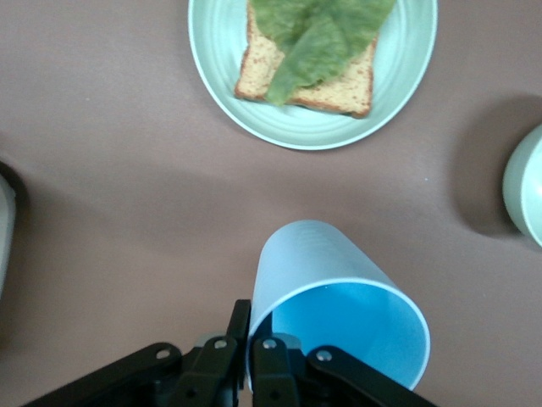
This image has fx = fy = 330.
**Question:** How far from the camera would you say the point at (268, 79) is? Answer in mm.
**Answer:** 270

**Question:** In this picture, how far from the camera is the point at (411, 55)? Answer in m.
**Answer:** 0.276

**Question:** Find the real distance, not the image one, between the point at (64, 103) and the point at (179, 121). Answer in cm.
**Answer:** 10.4

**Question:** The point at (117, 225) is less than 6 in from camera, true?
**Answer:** No

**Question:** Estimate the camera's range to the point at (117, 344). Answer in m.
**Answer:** 0.340

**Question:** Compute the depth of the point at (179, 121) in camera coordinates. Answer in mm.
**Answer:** 299

